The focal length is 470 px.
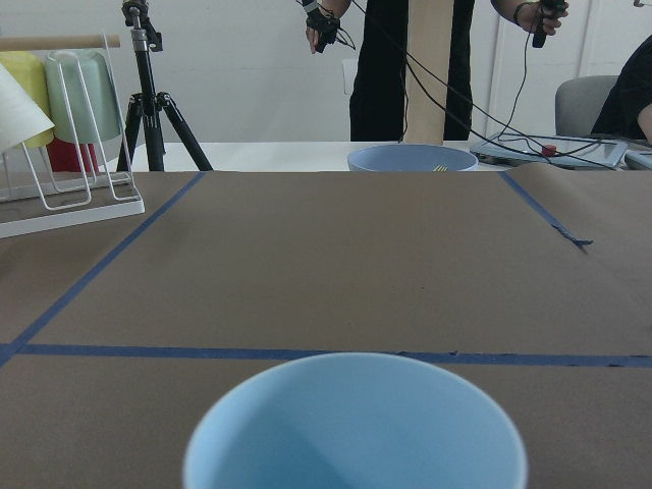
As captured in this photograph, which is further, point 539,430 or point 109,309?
point 109,309

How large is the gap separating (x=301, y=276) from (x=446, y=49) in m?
0.938

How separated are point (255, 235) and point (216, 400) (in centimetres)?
21.7

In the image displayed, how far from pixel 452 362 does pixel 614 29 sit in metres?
2.580

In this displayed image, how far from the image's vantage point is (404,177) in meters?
0.609

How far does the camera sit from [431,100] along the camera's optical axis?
3.785 feet

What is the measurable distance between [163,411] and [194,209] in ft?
1.003

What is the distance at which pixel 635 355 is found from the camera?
275 millimetres

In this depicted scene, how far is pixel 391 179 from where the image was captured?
601mm

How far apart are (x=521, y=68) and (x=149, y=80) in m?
2.071

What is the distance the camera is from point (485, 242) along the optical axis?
421 mm

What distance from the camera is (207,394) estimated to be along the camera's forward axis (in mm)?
252

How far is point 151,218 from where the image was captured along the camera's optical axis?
19.29 inches

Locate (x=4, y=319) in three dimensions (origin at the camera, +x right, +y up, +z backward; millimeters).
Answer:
(-220, -49, -322)

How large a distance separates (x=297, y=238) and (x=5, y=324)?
0.232 metres

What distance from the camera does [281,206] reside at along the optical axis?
0.520 m

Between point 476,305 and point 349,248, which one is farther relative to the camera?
point 349,248

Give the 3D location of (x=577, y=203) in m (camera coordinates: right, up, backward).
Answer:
(0.269, 0.047, -0.509)

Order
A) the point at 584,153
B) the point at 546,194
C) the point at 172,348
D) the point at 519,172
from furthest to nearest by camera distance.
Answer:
the point at 584,153 → the point at 519,172 → the point at 546,194 → the point at 172,348

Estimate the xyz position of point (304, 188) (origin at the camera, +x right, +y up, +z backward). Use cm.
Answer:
(-2.7, 7.0, -57.2)

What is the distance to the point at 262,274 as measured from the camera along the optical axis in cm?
37.4

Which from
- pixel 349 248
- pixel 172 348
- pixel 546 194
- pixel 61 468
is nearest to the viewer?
pixel 61 468

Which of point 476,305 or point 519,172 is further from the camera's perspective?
point 519,172
